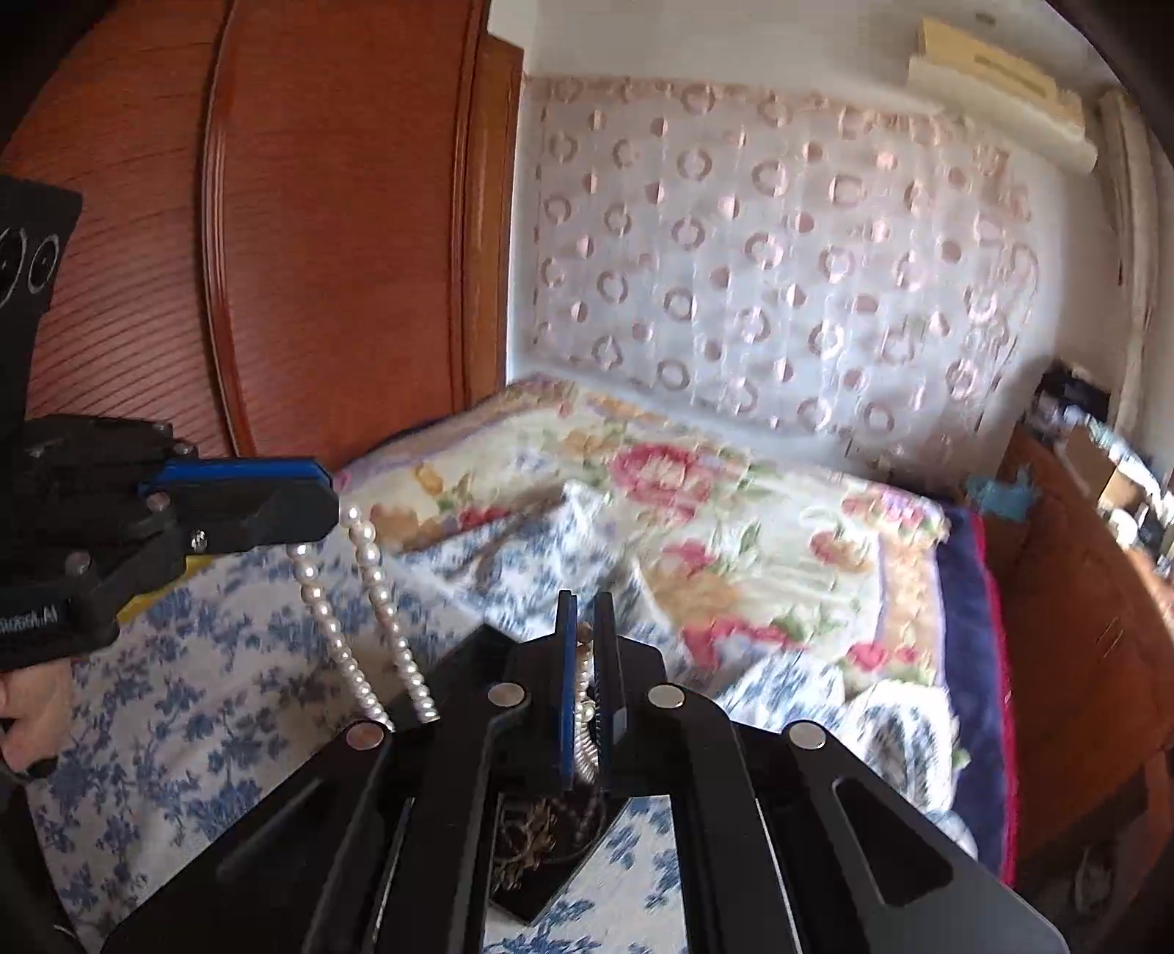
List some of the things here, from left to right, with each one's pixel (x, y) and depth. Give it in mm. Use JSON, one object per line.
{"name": "black jewelry box", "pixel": [479, 663], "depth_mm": 256}
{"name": "floral bedspread", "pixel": [784, 596], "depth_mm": 752}
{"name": "patterned curtain", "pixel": [866, 280], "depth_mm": 1373}

